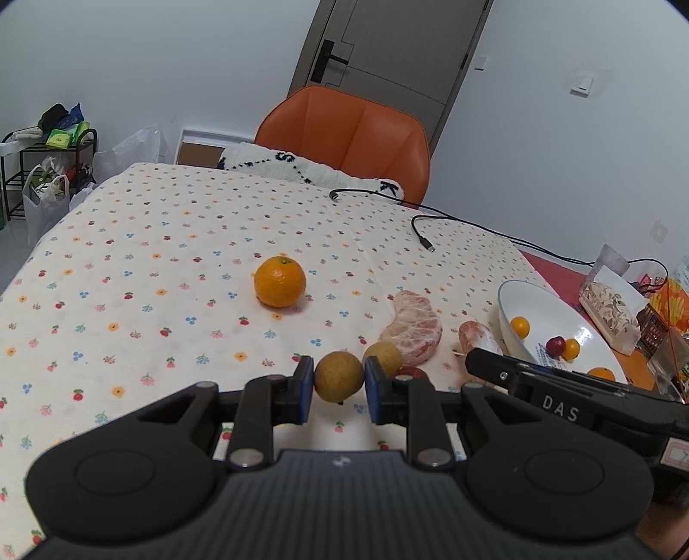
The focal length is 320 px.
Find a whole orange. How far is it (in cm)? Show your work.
Position in the image: (280, 281)
Edges: (275, 256), (284, 308)
Apparent size = sqrt((284 - 275)^2 + (308 - 256)^2) = 53 px
Real size: about 3.8 cm
Distance = focal length * real size / apparent size = 320 * 3.8 / 53 = 22.9 cm
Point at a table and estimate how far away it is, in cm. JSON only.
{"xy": [129, 267], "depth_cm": 21.6}
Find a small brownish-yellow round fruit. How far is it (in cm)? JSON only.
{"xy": [338, 377], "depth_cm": 13.9}
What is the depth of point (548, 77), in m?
0.91
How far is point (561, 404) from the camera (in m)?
0.11
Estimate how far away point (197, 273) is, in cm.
24.0
